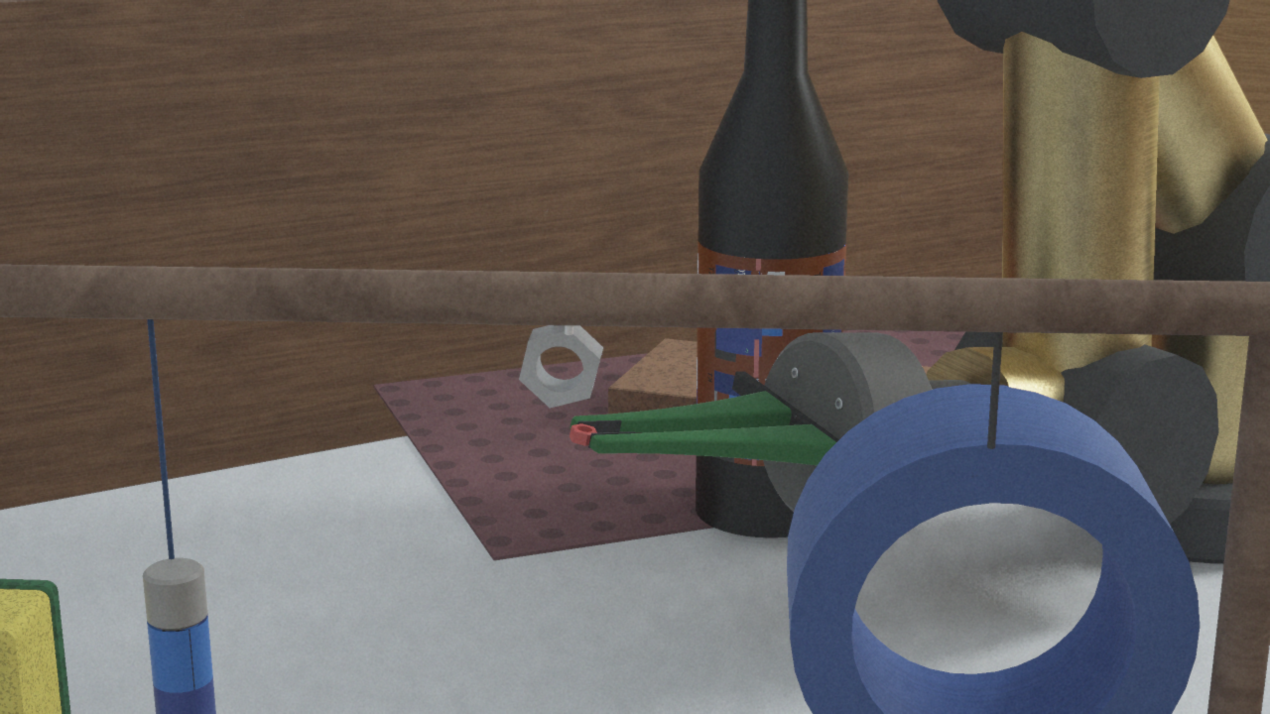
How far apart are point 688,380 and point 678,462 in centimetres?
7.7

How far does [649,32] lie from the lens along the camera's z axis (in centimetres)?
148.1

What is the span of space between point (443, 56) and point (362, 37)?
2.69 inches

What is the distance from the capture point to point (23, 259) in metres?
1.286

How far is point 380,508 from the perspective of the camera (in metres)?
0.972

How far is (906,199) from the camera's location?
166.0 centimetres

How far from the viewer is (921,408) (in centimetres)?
50.1

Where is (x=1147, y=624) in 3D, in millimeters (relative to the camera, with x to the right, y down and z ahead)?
(137, 72, 478)

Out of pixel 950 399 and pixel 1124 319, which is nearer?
pixel 1124 319

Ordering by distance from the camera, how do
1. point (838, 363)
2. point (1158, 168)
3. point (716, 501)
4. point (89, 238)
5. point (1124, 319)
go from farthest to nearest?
point (89, 238) > point (716, 501) > point (1158, 168) > point (838, 363) > point (1124, 319)

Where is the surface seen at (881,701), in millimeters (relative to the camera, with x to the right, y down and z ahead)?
(69, 96, 497)

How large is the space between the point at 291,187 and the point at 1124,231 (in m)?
0.747

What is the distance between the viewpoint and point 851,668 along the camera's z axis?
0.487 metres

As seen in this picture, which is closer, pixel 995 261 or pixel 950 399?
pixel 950 399

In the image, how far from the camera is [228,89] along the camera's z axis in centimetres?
132.4

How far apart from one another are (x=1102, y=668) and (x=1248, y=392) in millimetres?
94

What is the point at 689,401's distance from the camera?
1.063 meters

